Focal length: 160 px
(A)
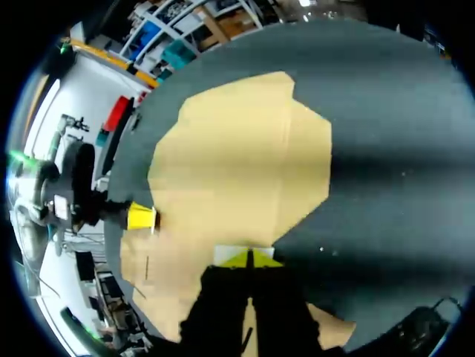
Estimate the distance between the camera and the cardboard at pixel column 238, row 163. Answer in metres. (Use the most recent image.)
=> about 0.146 m
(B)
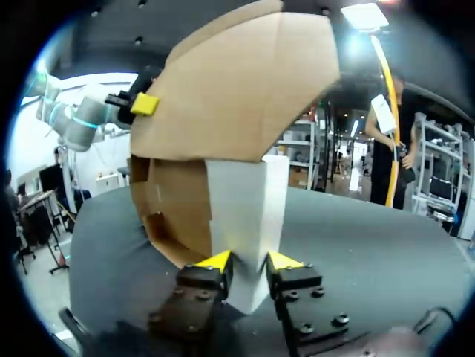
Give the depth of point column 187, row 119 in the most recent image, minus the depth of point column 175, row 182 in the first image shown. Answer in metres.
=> -0.084 m
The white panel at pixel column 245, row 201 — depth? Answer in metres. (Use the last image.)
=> about 0.088 m
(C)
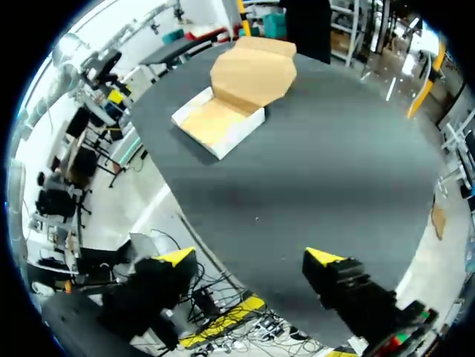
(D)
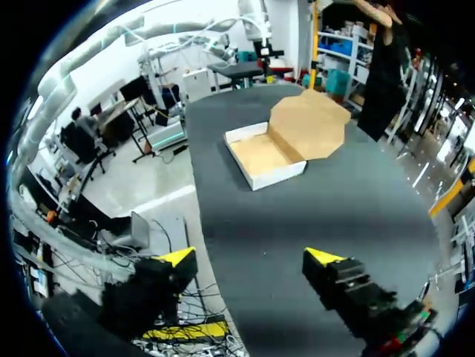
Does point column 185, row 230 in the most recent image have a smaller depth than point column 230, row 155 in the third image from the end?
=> nope
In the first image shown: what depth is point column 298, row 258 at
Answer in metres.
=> about 0.104 m
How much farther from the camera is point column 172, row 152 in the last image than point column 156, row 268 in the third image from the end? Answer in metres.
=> 1.514 m
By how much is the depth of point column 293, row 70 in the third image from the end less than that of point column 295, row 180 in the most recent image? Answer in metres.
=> 0.307 m
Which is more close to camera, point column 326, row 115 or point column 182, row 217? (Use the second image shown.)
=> point column 182, row 217
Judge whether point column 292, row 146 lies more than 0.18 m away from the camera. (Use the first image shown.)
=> nope
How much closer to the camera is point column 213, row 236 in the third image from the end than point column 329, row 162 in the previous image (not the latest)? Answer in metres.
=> 0.165 m
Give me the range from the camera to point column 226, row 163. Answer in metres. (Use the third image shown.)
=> about 0.319 m
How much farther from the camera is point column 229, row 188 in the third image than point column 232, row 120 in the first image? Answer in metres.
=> 0.139 m
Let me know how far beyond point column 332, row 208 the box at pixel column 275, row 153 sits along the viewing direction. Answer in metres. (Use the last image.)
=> about 0.106 m
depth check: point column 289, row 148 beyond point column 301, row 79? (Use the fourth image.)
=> nope
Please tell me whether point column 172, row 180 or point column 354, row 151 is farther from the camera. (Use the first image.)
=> point column 172, row 180
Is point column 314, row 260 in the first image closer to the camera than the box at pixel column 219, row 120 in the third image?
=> yep
